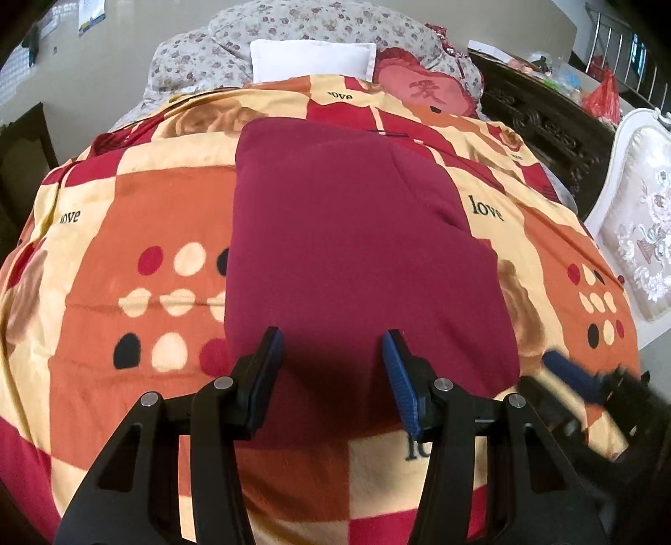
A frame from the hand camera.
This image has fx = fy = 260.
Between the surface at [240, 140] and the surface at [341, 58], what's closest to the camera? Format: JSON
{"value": "surface at [240, 140]"}
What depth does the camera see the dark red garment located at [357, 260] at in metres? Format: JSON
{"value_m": 0.146}
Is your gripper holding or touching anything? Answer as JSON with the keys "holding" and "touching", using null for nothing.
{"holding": null, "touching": null}
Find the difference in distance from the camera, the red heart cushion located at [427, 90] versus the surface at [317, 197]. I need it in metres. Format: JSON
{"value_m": 0.502}
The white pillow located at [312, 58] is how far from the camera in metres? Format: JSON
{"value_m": 0.594}
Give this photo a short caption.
Dark red cloth on a patterned bed
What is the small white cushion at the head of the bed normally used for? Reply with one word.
Resting
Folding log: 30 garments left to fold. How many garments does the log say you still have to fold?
30 garments
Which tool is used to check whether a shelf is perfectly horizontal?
A spirit level
